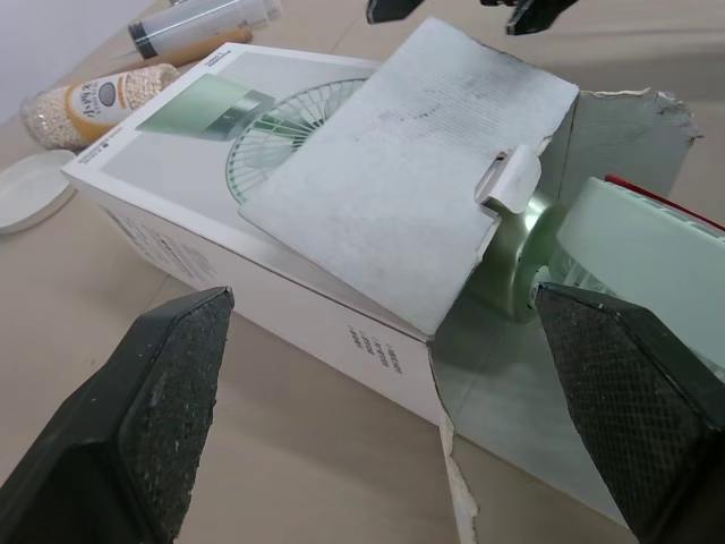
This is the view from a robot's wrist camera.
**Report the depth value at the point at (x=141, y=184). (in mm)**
Depth: 237 millimeters.

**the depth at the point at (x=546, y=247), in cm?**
Maybe 16 centimeters.

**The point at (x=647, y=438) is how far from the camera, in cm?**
6 centimeters or so.

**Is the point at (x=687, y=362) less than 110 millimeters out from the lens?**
yes

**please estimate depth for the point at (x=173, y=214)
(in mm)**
213 millimeters from the camera.

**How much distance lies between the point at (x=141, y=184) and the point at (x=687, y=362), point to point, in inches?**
Roughly 10 inches.

